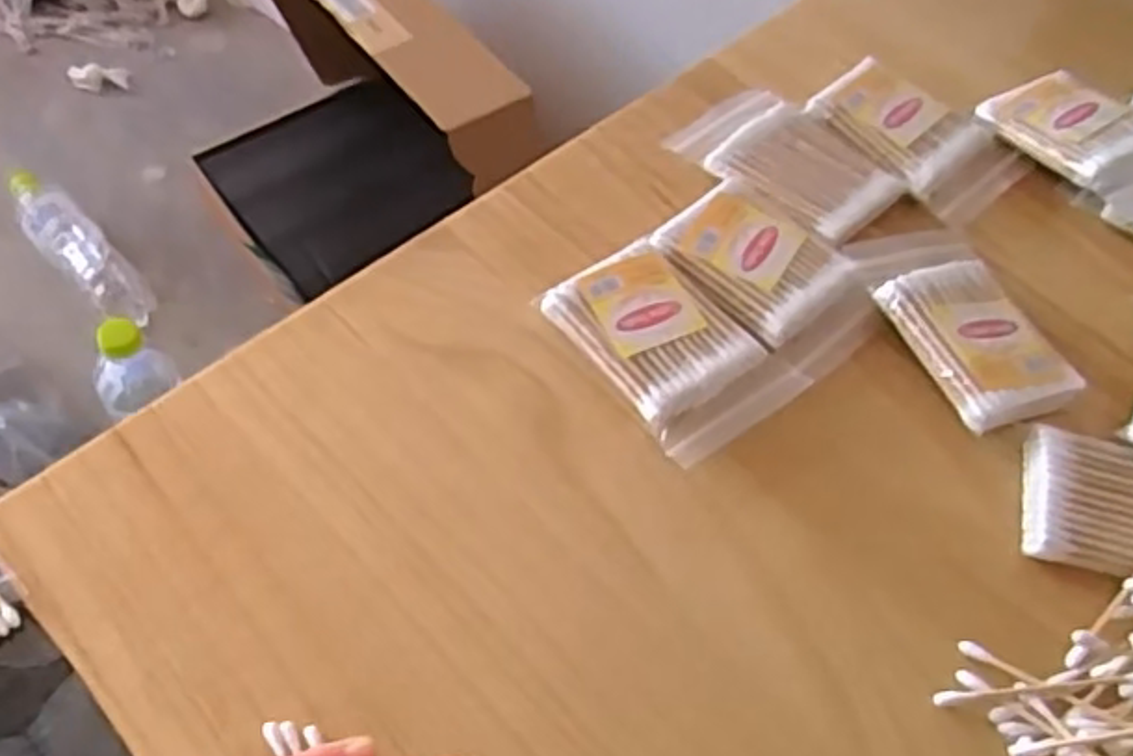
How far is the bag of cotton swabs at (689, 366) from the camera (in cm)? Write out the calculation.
Opposite edges: (598, 263), (747, 429)
Physical size ~ 8.9 cm
Apparent size = sqrt((747 - 598)**2 + (429 - 263)**2) = 223 px
Focal length ~ 1040 px
Distance = focal length * physical size / apparent size = 1040 * 8.9 / 223 = 41.5 cm
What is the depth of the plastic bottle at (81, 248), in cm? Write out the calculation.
Opposite edges: (12, 174), (145, 327)
Physical size ~ 21.0 cm
Apparent size = sqrt((145 - 12)**2 + (327 - 174)**2) = 203 px
Distance = focal length * physical size / apparent size = 1040 * 21.0 / 203 = 107.6 cm
